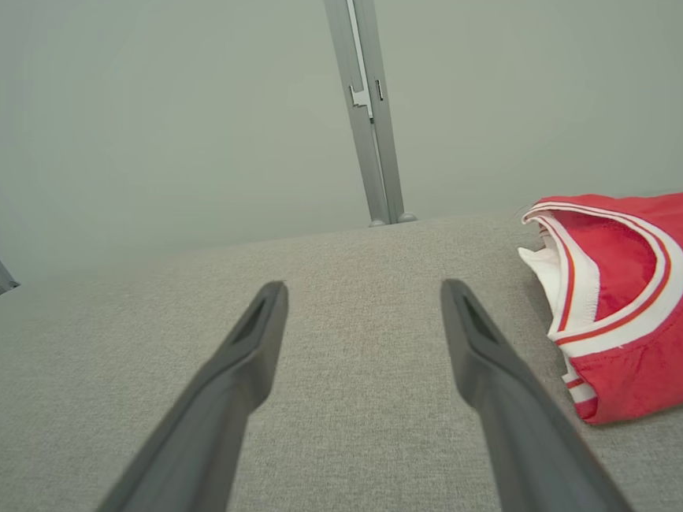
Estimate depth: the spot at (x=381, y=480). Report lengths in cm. 20.1 cm
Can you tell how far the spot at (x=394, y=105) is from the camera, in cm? 63.0 cm
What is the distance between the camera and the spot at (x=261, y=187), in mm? 720 mm
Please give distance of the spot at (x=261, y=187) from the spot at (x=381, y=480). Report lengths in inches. 23.5 in
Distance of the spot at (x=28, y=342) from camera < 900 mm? yes
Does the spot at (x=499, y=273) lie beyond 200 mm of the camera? yes
